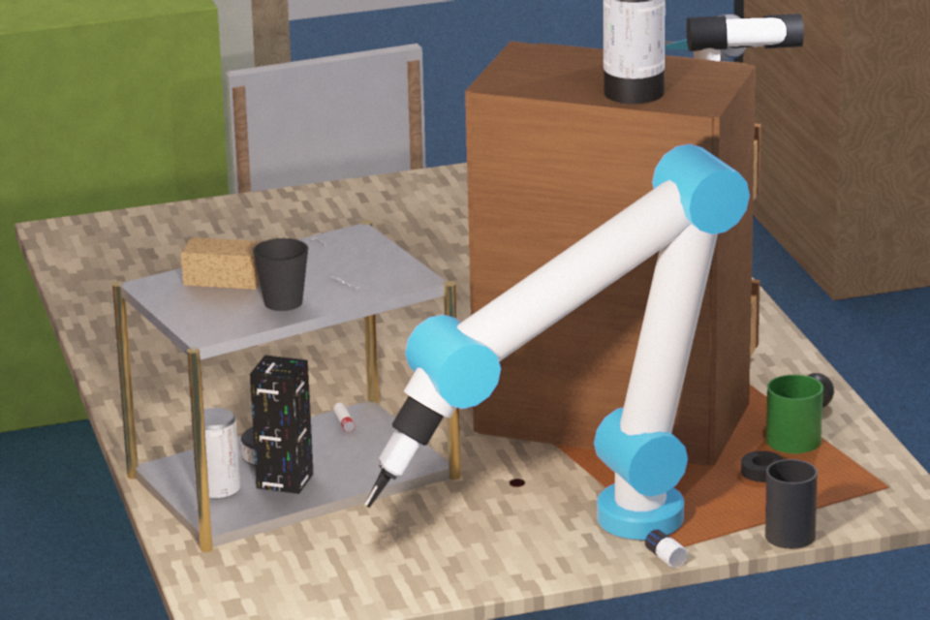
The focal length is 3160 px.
Find the distance between the box at column 281, row 423 and the camera.
A. 2.87 m
B. 12.01 m
C. 4.62 m
D. 7.45 m

C

Which is nearer to us in this shot, the can at column 221, row 452 or the spot at column 318, row 99?
A. the can at column 221, row 452
B. the spot at column 318, row 99

A

Give me the depth of the cup at column 281, row 272.
A. 7.03 m
B. 4.49 m

B

